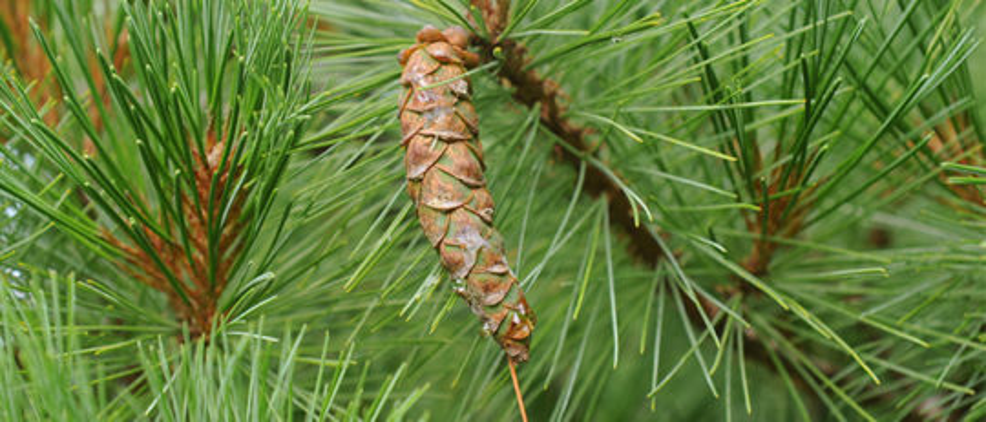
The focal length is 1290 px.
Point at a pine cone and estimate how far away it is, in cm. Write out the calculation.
Position in the image: (459, 185)
Edges: (419, 35), (510, 357)
Size in the image = sqrt((510 - 419)^2 + (357 - 35)^2) = 335 px
True size ≈ 12.0 cm
Depth = focal length * true size / size in the image = 1290 * 12.0 / 335 = 46.2 cm
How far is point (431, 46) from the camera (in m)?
0.485
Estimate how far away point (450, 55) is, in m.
0.482
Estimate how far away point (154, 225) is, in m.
0.475
